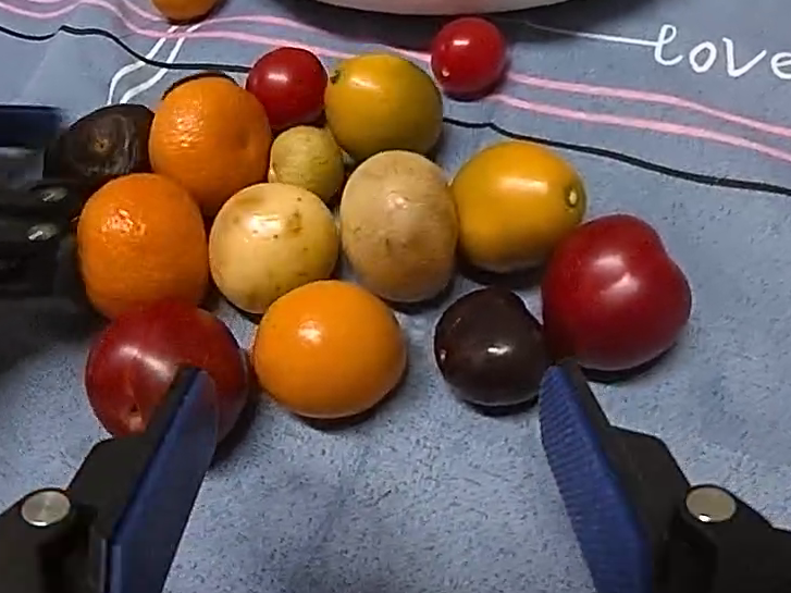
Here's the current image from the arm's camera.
(1) In image coordinates where y increases downward, which object has the bigger y value: the dark plum or the red cherry tomato located at x=467, y=56? Format: JSON
Solution: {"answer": "the dark plum"}
(2) After rotating the photo 90 degrees clockwise, is the dark plum higher or lower than the orange fruit located at x=329, y=350? Format: JSON
Solution: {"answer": "lower"}
(3) If this photo were mirrored by mistake, on which side of the dark plum would the orange fruit located at x=329, y=350 appear, right or left? Format: JSON
Solution: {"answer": "right"}
(4) Suppose a depth sensor's output is colored so far things are bright and near things are dark. Which of the dark plum or the red cherry tomato located at x=467, y=56 shows up brighter? Format: JSON
Solution: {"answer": "the red cherry tomato"}
